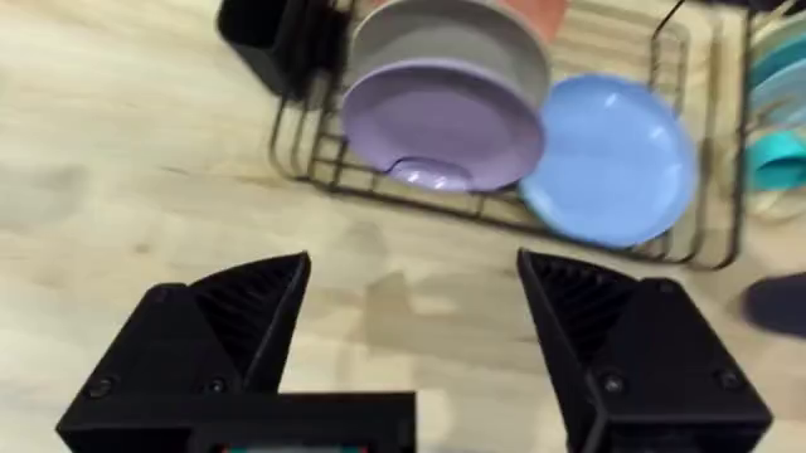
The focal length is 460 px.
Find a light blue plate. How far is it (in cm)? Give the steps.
Pixel: (608, 186)
Edges: (591, 241), (637, 85)
Span in pixels = √((637 − 591)² + (241 − 85)²) = 163 px
True span ≈ 16.5 cm
Depth = focal length × true span ÷ span in pixels = 460 × 16.5 ÷ 163 = 46.6 cm
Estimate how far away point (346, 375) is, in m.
0.442
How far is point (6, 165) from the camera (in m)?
0.460
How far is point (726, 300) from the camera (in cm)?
47.2
